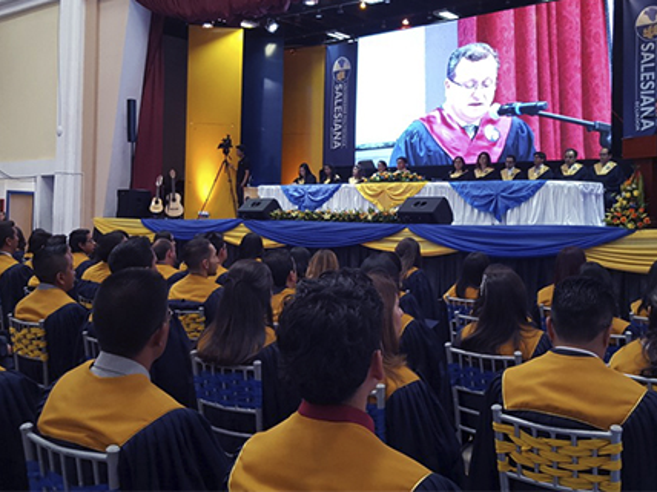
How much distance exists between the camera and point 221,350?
2.66 meters

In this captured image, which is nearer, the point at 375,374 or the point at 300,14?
the point at 375,374

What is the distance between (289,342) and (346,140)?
13.6 metres

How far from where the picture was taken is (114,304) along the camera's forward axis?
1.78 metres

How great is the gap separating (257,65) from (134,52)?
2.52 meters

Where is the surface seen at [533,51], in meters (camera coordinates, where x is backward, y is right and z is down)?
(-12.59, 3.61, -3.43)

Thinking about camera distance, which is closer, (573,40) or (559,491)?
(559,491)

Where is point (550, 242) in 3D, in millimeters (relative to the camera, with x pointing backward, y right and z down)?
(-7068, 2193, -30)

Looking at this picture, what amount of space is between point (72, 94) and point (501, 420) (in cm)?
1358

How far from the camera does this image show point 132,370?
173 centimetres

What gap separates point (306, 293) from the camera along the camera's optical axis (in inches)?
53.5

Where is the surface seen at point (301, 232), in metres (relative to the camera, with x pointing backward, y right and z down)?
(-9.28, -0.35, -0.18)

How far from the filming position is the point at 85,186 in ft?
45.4

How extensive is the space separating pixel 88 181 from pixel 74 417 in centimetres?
1290

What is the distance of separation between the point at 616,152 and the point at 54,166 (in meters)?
10.3

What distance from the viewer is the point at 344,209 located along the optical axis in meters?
10.6

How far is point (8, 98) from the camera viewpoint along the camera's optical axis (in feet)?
51.7

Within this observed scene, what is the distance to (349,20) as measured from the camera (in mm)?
14059

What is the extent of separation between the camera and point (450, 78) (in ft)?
42.0

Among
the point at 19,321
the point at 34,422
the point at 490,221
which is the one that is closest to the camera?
the point at 34,422

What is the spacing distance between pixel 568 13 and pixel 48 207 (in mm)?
10548

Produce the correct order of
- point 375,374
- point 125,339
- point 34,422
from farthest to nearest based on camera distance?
point 34,422, point 125,339, point 375,374
